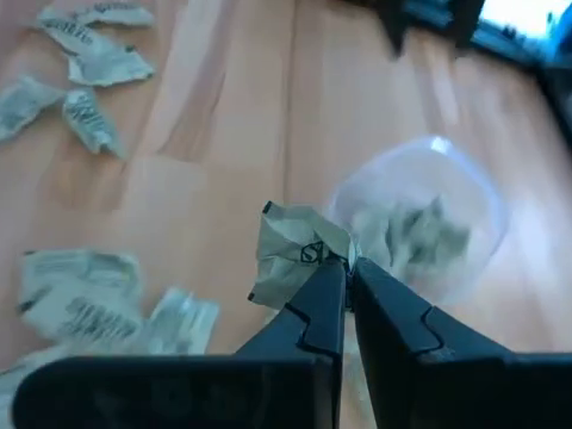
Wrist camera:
[request] What's the length of the vector from the tub near (x=420, y=230) to the spot at (x=145, y=57)?
[reply] 23.7cm
[request] Let me know the depth of the tub near (x=420, y=230).
[reply] 25.1cm
[request] Looking at this photo, is the spot at (x=508, y=33) or the spot at (x=460, y=296) farther from where the picture was taken?
[reply] The spot at (x=508, y=33)
[request] Along the viewing direction, how far away is the spot at (x=396, y=169)?
[reply] 31.3cm
[request] I'm trying to tell which is farther from the camera, the spot at (x=145, y=57) or the spot at (x=62, y=341).
[reply] The spot at (x=145, y=57)
